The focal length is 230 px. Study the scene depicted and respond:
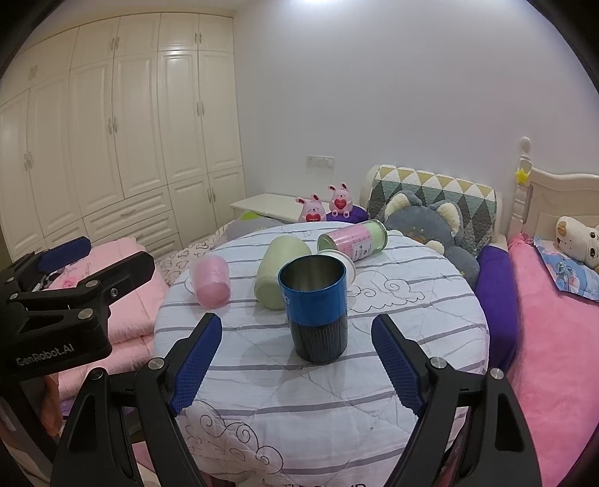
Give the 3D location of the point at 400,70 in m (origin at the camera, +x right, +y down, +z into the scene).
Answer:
(0.568, -1.005, 0.846)

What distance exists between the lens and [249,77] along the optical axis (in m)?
1.56

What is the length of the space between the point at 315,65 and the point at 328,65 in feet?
0.35

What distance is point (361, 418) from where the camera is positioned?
0.17m

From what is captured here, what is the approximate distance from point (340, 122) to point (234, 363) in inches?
56.99

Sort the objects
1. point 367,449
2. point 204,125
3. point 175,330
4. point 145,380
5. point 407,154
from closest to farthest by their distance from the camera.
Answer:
1. point 145,380
2. point 367,449
3. point 175,330
4. point 407,154
5. point 204,125

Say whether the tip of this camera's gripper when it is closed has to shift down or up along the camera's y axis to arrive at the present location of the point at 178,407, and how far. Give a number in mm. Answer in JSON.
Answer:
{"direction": "down", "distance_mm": 17}

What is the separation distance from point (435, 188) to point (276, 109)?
1.32 m

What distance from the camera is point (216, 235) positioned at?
1.67 m

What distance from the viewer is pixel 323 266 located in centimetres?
24.2

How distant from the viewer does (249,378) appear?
0.742ft

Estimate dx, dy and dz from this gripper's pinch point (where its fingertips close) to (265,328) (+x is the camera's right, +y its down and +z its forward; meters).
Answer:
(-0.041, 0.059, 0.167)

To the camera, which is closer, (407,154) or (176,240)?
(407,154)

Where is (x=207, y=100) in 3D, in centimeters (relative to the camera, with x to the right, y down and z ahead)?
(-77.8, -137.4, 160.1)

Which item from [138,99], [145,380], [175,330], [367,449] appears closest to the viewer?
[145,380]

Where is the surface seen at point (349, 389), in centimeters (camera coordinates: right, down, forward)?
(5.6, 13.7, 20.5)

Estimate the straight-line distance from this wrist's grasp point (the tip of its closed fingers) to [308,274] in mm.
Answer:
120

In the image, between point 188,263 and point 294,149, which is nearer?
point 188,263

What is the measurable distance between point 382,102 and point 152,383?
1427 mm

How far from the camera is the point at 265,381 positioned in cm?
22.2

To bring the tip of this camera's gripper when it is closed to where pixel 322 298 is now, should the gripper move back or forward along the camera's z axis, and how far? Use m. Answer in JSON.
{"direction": "forward", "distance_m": 0.066}

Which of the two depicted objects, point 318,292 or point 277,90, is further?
point 277,90

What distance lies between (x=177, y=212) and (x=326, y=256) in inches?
75.28

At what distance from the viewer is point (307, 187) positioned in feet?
5.51

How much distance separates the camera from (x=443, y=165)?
953 mm

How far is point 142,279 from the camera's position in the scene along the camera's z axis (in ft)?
0.36

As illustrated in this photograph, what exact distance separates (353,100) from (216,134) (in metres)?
1.27
